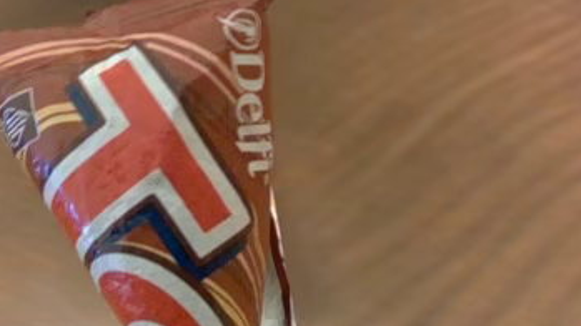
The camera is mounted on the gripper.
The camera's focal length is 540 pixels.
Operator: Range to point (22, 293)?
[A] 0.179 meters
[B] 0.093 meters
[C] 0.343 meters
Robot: A
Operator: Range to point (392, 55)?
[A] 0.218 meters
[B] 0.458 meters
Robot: A
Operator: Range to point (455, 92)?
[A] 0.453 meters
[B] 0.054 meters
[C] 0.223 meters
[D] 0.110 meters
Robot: C
